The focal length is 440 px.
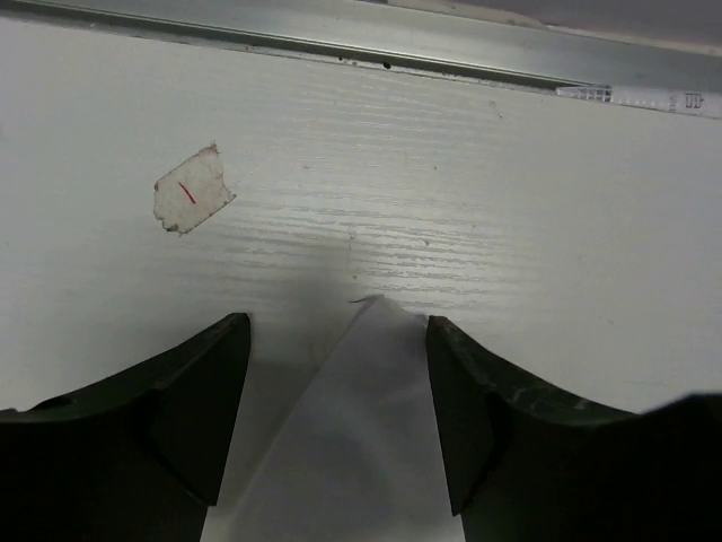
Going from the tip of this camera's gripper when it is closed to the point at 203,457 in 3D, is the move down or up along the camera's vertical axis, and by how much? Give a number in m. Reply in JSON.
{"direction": "down", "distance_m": 0.027}

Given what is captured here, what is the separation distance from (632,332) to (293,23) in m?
0.17

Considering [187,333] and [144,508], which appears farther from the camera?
[187,333]

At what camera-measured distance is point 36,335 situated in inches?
5.82

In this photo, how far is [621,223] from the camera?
161 mm

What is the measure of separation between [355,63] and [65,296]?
13.0 centimetres

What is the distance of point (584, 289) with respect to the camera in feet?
0.53

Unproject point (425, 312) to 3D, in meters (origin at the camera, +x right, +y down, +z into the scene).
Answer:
(0.026, 0.013, 0.157)

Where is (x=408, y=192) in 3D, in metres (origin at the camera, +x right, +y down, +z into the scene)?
(0.020, -0.029, 0.156)

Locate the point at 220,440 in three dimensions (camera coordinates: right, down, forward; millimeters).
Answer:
(-36, 45, 120)

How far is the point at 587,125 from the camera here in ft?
0.53

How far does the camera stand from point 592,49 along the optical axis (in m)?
0.16

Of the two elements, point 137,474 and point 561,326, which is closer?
point 137,474

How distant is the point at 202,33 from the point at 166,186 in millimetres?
56

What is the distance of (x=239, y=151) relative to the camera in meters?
0.15

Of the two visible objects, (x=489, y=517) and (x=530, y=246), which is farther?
(x=530, y=246)

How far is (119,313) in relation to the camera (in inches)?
5.89

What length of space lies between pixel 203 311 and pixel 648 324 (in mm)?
161

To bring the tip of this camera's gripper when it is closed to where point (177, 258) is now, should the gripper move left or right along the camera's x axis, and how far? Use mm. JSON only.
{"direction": "left", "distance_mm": 54}

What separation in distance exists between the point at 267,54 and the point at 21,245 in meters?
0.11

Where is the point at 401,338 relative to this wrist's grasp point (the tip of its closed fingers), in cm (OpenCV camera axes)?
(2.2, 0.5, 0.7)

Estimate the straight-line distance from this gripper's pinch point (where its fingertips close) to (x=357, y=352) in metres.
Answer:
0.01

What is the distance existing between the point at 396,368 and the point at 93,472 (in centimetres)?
10.7

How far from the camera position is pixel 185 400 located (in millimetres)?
96

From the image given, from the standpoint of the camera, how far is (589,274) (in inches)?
6.32
